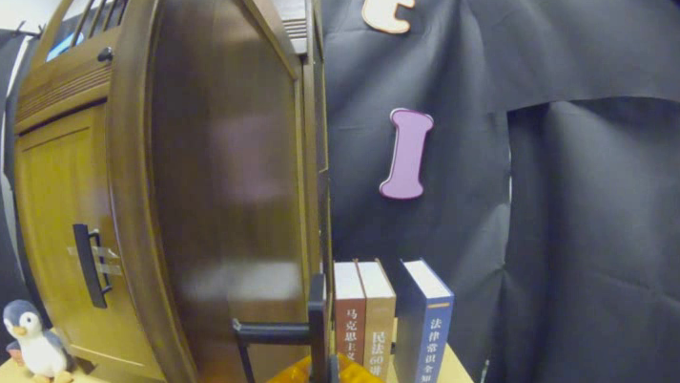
* **depth at the point at (475, 66):** 91.0 cm
* **the point at (429, 340) camera depth:** 36.7 cm
* **depth at the point at (195, 280):** 9.7 cm
